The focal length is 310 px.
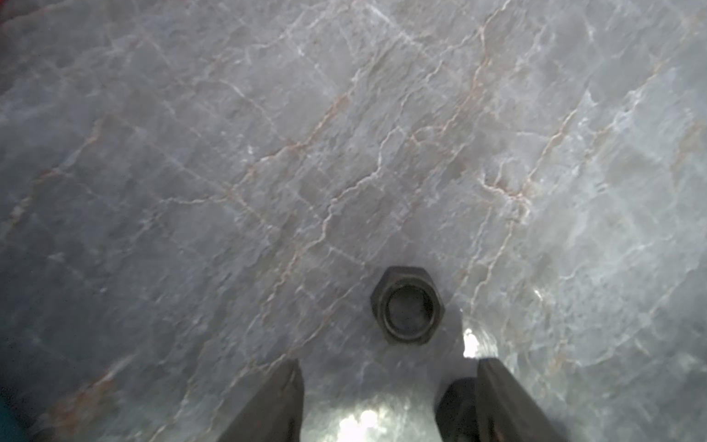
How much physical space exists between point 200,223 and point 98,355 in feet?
0.164

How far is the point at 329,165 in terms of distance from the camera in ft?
0.342

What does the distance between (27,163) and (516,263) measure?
161 millimetres

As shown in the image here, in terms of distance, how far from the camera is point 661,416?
0.111 meters

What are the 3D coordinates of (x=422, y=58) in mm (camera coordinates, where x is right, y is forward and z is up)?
(24, 101, 52)

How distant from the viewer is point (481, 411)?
9.3cm

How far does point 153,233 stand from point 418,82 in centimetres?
9.8

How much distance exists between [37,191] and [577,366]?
7.44 inches

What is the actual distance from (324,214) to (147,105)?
64 millimetres

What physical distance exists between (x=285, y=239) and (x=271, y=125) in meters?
0.036

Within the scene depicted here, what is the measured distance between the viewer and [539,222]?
0.105 meters

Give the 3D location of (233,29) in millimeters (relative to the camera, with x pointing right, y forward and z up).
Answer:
(-38, 101, 58)

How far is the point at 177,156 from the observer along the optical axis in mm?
105

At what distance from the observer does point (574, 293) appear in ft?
0.352

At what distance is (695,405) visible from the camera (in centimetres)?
11.0

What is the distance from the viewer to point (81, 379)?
0.111m

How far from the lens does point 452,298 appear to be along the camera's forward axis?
0.108 metres

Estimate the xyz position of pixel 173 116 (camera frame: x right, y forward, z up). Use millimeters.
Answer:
(-57, 104, 32)
